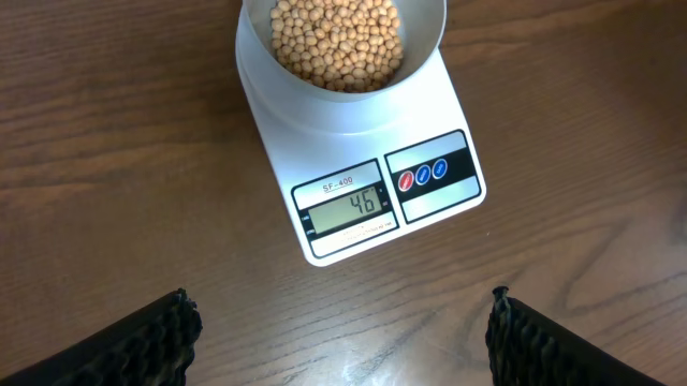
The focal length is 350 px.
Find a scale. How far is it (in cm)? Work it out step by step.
Pixel: (373, 156)
Edge pixels: (264, 143), (449, 77)
Apparent span = sqrt((449 - 264)^2 + (143 - 77)^2) = 196 px
Actual span: about 15.1 cm
Distance = focal length * actual span / apparent span = 350 * 15.1 / 196 = 27.0 cm
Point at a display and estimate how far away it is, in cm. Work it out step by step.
Pixel: (349, 208)
Edge pixels: (312, 221), (378, 197)
Apparent span = sqrt((378 - 312)^2 + (221 - 197)^2) = 70 px
Actual span: about 5.1 cm
Distance = focal length * actual span / apparent span = 350 * 5.1 / 70 = 25.5 cm
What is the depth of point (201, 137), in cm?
26.1
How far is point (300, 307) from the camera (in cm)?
26.2
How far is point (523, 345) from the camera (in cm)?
8.1
